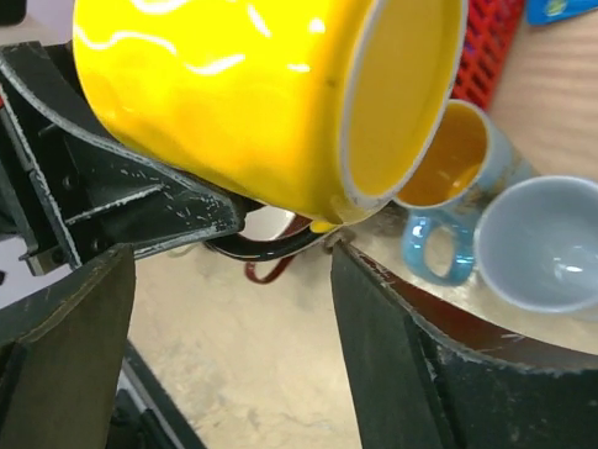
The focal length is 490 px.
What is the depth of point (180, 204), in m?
0.182
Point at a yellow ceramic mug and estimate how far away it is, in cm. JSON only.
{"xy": [268, 38], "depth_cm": 10.3}
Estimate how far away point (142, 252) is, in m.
0.193
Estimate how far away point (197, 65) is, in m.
0.114
